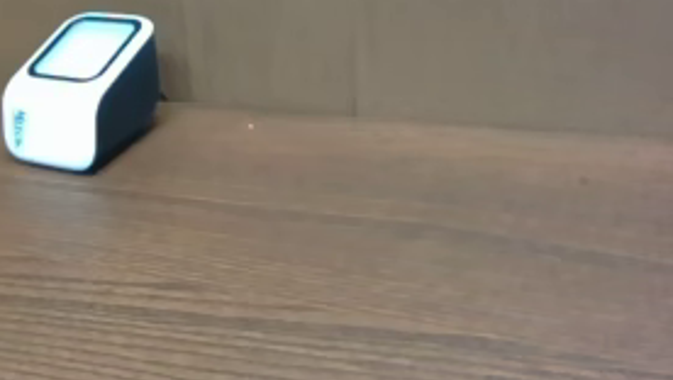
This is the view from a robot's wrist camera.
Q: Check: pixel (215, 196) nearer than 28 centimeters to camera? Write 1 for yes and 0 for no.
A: 0
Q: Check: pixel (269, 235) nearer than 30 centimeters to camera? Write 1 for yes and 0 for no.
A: 0
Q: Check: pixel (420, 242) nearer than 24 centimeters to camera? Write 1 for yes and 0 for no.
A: 0
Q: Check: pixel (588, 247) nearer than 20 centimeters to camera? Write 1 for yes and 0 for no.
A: 0
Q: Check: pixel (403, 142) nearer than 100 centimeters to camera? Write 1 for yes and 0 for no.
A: 1
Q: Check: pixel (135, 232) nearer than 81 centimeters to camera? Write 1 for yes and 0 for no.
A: 1
